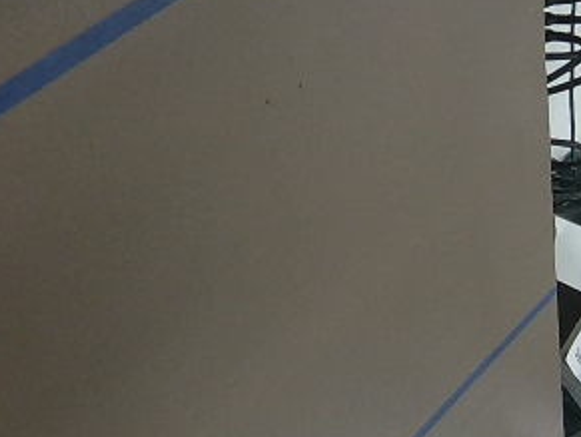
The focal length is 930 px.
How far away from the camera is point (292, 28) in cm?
41.0

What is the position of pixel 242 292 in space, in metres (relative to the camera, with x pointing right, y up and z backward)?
(-0.023, -0.036, -0.457)

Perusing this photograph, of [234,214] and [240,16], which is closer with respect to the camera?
[240,16]

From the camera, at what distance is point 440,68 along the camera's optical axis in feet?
1.639

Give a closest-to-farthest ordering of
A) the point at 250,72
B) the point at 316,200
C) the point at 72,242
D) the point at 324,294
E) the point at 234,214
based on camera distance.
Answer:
the point at 72,242
the point at 250,72
the point at 234,214
the point at 316,200
the point at 324,294

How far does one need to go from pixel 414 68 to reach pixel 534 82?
0.127m

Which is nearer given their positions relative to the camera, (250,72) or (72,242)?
(72,242)

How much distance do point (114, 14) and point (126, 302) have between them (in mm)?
127

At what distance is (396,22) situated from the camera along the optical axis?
459mm

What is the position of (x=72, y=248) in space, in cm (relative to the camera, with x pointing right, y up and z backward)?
(-8.6, -1.2, -37.4)

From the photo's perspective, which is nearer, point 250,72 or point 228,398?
point 250,72

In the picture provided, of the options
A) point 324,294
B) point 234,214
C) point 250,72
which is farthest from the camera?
point 324,294

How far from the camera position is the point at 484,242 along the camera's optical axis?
23.98 inches

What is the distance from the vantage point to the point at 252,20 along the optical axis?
0.392 meters

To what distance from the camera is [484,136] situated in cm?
55.7

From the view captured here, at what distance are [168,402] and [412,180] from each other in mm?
182

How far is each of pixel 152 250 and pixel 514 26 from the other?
0.861 ft

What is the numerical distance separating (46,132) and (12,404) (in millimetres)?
115

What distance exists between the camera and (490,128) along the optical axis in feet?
1.837

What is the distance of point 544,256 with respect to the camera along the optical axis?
680mm

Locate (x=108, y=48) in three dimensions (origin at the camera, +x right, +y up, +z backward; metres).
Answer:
(-0.068, 0.064, -0.349)

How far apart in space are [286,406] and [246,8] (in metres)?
0.235

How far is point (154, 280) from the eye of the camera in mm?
412
